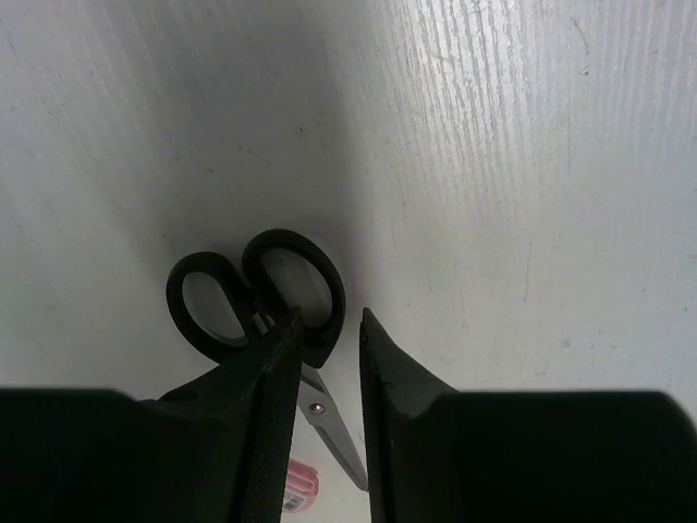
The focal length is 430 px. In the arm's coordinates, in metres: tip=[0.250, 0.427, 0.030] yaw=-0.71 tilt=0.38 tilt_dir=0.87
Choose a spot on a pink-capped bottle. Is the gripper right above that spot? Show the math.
Pink-capped bottle: pixel (301, 479)
Where the gripper would land: (331, 301)
Error right in the picture: about -0.017 m
Error up in the picture: about -0.108 m
Picture right, in the arm's axes = (cos(yaw), sin(yaw)) = (cos(-0.71), sin(-0.71)) = (0.758, -0.652)
Picture up, in the arm's axes = (-sin(yaw), cos(yaw)) = (0.652, 0.758)
Move = error right * picture right + error up * picture up = -0.017 * (0.758, -0.652) + (-0.108) * (0.652, 0.758) = (-0.083, -0.071) m
Goal = tip + move = (0.250, 0.427) + (-0.083, -0.071) = (0.167, 0.356) m
Length of the move = sqrt((-0.083)^2 + (-0.071)^2) = 0.109 m
Lined up (within 0.02 m)? 0.109 >= 0.02, so no
